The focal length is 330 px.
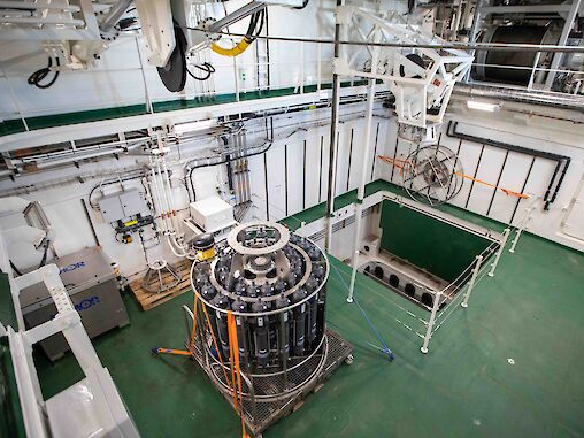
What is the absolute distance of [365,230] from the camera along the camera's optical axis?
1180 cm

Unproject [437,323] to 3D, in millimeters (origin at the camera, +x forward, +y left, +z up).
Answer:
(6090, -2769, -1986)

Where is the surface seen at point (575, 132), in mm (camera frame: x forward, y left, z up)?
(7292, -6649, 2021)

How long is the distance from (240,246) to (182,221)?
3352 mm

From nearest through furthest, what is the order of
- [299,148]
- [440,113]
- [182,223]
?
1. [440,113]
2. [182,223]
3. [299,148]

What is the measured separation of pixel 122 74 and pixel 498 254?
8.41 meters

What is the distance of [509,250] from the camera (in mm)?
8084

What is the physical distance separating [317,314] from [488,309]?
3957 mm

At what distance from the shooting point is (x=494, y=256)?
7.40 metres

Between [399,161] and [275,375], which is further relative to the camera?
[399,161]

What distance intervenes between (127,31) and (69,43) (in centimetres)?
75

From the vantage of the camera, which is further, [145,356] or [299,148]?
[299,148]

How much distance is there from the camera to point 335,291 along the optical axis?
710 cm

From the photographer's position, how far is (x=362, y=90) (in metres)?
8.28

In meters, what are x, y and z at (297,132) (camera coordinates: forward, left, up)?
(8.76, -0.16, 2.27)

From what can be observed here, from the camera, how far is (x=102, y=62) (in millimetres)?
5965

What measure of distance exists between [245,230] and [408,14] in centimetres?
909

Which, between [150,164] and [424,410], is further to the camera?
[150,164]

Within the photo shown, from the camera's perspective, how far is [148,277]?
7099 millimetres

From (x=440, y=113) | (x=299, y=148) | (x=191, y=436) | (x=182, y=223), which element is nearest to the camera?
(x=191, y=436)

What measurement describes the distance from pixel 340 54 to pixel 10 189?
5970 mm

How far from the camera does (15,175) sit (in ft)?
17.3

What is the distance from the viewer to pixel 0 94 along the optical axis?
5.47m
